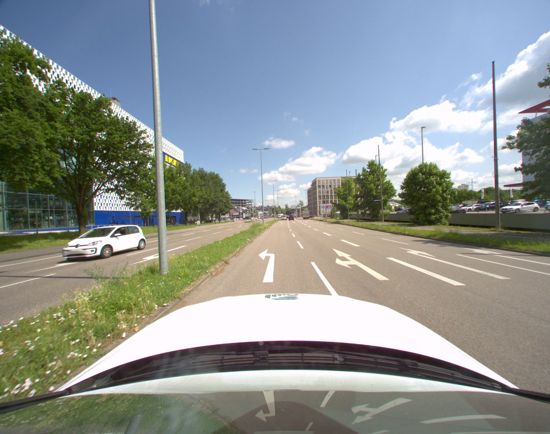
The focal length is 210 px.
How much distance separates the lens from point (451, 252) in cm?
839

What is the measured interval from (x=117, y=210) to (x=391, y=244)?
55.9 meters

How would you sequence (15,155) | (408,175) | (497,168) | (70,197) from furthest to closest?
(408,175) → (70,197) → (497,168) → (15,155)

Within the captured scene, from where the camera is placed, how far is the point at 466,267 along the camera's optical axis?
6.03 metres

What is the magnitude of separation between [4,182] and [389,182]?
4422 cm

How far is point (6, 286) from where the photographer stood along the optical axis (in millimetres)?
5432

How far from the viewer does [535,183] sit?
1026cm

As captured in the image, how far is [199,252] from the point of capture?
7.72 meters

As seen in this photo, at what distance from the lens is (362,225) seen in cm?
2540

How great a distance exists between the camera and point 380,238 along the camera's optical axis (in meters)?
14.4

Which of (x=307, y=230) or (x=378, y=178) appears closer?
(x=307, y=230)

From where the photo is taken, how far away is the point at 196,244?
41.9 ft

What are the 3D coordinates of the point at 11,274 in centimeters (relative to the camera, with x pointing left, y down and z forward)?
(923, 201, 710)

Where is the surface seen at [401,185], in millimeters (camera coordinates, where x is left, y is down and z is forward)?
(-13796, -3314, 23168)

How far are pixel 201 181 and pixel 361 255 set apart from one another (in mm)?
55591

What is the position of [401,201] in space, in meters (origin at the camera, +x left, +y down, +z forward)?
(-13.64, -1.58, 22.80)

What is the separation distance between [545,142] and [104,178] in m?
31.0

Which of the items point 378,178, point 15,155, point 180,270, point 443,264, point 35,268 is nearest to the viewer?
point 180,270

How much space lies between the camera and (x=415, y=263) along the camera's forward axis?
21.7 feet

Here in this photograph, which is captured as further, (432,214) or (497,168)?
(432,214)

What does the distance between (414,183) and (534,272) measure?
19.4 meters

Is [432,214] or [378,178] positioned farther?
[378,178]

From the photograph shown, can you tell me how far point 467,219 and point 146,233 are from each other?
104 ft
